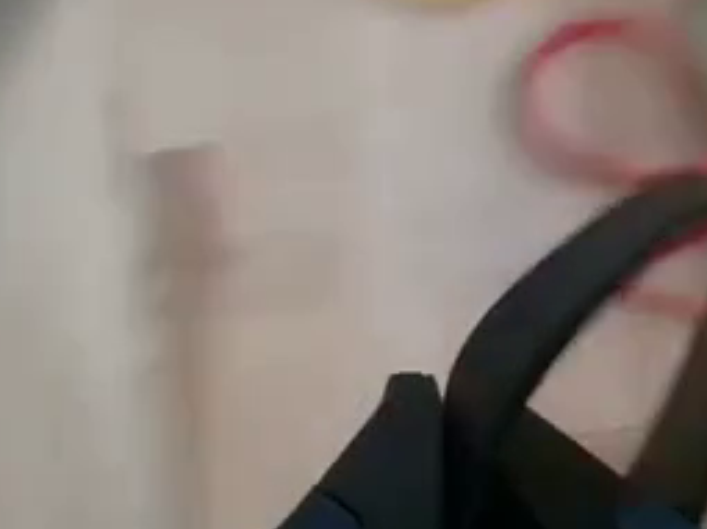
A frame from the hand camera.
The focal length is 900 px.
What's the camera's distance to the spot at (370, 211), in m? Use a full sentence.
The spot at (370, 211) is at a depth of 0.162 m.
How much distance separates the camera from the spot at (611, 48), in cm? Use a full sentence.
The spot at (611, 48) lies at roughly 16.0 cm from the camera.
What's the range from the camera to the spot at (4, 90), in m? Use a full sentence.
From the viewpoint of this photo, the spot at (4, 90) is 0.175 m away.
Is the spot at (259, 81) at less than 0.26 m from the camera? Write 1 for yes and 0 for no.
1
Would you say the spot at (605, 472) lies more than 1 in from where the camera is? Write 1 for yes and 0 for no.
1
